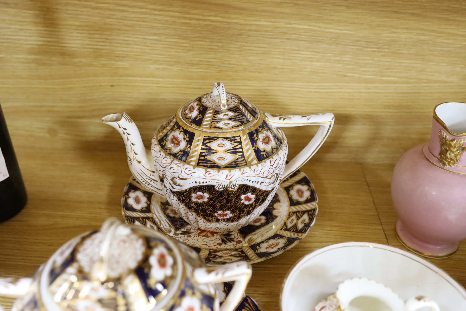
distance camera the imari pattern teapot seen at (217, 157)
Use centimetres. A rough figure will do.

44 cm

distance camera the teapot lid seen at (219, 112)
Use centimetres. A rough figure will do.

45 cm

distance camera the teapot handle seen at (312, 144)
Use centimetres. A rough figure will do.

50 cm

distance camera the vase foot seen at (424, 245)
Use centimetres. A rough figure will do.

49 cm

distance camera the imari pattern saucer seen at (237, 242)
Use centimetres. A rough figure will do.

49 cm

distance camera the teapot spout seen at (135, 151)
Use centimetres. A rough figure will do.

48 cm

